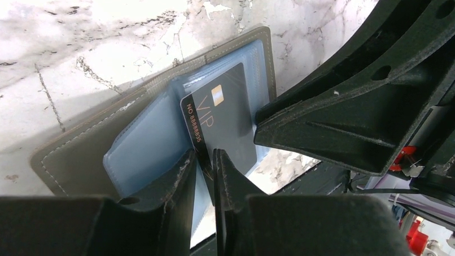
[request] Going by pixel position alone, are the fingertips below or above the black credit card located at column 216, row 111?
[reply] below
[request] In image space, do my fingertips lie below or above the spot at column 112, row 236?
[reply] above
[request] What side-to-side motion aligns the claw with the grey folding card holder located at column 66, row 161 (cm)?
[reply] 6.6 cm to the left
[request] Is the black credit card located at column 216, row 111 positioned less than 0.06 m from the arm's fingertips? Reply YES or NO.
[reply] YES
